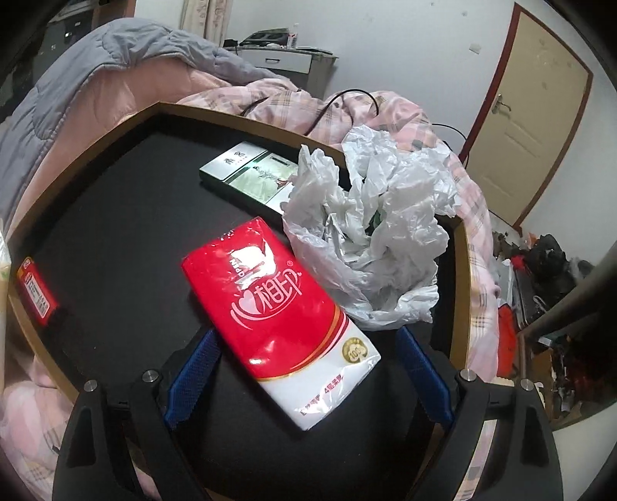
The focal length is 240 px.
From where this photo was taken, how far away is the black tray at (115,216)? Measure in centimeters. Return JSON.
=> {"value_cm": 12.8}
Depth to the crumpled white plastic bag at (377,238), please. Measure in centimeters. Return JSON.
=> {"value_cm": 11.5}
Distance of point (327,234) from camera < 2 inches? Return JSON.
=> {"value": false}
